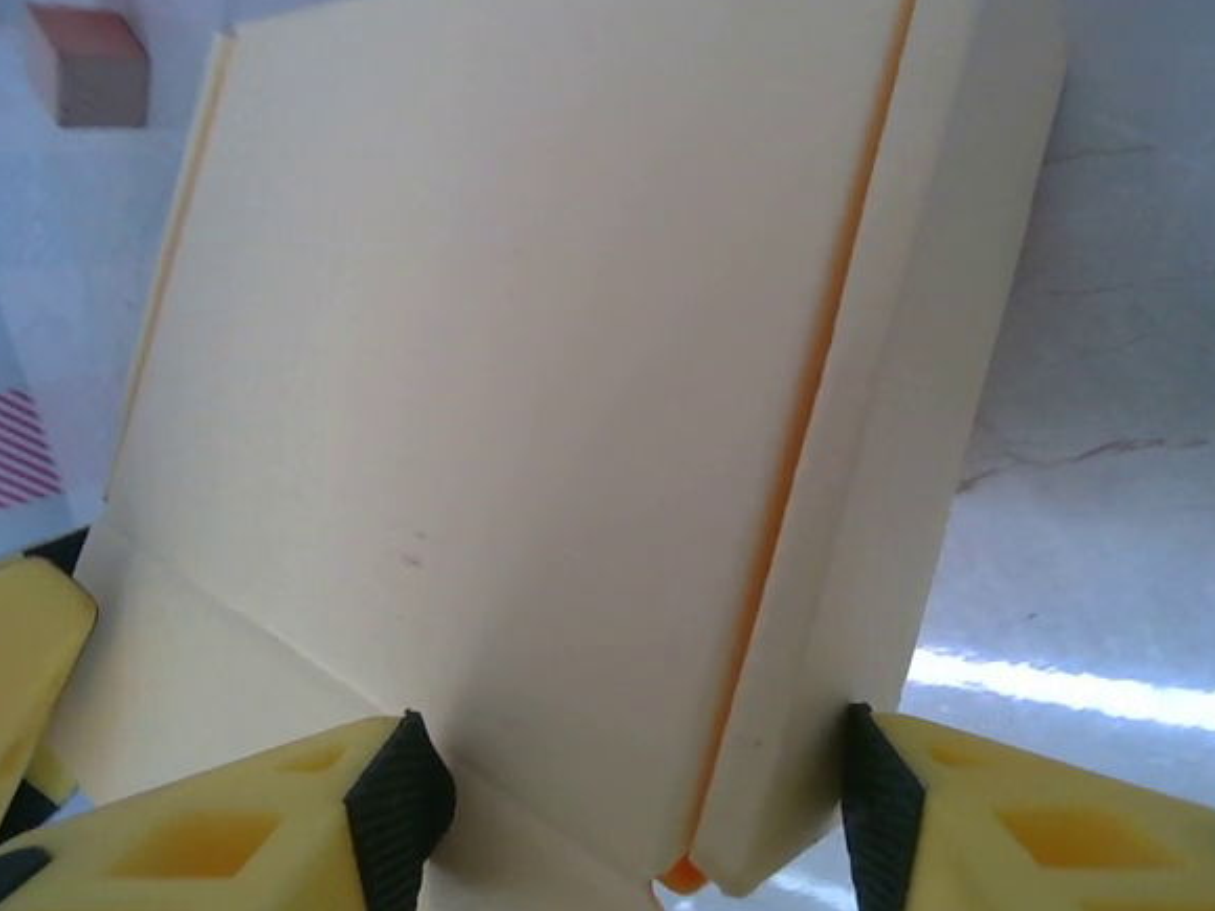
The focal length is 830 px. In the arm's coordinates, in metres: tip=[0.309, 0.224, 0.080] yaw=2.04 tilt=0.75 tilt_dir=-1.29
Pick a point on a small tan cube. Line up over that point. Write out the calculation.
Small tan cube: at (91, 63)
Going straight down, the gripper lands at: (634, 757)
Gap right in the image ≈ -0.296 m
Gap up in the image ≈ 0.101 m
Image right, in the arm's axes = (cos(yaw), sin(yaw)) = (cos(2.04), sin(2.04)) = (-0.452, 0.892)
Image up, in the arm's axes = (-sin(yaw), cos(yaw)) = (-0.892, -0.452)
Move = gap right · image right + gap up · image up = -0.296 · (-0.452, 0.892) + 0.101 · (-0.892, -0.452) = (0.044, -0.310) m
Target = tip + move = (0.309, 0.224) + (0.044, -0.310) = (0.353, -0.086) m
Distance to move = √(0.044² + (-0.310)²) = 0.313 m
Lined up to begin with (within 0.02 m)? 0.313 ≥ 0.02, so no
